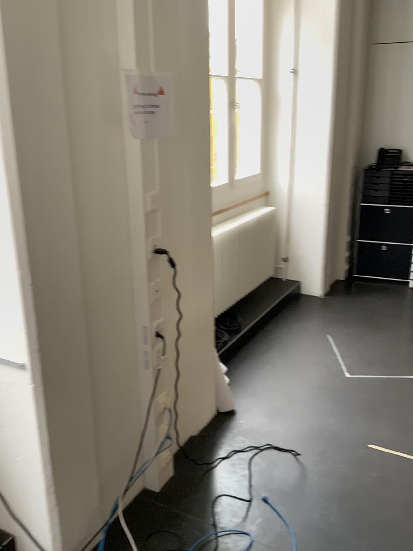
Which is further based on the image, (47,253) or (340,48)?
(340,48)

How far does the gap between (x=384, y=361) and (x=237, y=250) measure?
128 centimetres

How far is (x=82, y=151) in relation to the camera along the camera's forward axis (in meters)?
1.78

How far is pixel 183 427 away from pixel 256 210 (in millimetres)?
2051

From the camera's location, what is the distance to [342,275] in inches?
196

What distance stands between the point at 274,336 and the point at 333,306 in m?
0.82

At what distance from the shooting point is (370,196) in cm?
493

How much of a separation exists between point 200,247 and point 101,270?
28.4 inches

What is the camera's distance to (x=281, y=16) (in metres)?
4.04

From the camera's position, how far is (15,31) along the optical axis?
1394mm

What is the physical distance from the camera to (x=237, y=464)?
2.48m

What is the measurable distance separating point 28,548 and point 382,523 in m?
1.36

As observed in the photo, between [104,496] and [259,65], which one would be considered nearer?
[104,496]

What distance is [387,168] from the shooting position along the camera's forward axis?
16.1 ft

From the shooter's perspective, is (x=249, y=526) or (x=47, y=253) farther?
(x=249, y=526)

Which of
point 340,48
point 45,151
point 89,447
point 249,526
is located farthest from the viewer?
point 340,48

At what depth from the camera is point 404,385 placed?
3152 millimetres

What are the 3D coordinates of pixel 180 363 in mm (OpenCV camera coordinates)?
(-127, 431, 2590)

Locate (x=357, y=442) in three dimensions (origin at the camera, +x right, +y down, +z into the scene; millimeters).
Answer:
(753, 830, 2640)

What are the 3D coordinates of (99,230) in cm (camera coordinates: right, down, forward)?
(-38, -16, 188)

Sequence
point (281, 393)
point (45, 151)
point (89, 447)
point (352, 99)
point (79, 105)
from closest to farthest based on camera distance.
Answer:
point (45, 151) < point (79, 105) < point (89, 447) < point (281, 393) < point (352, 99)

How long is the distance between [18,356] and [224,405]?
155cm

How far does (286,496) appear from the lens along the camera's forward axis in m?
2.28
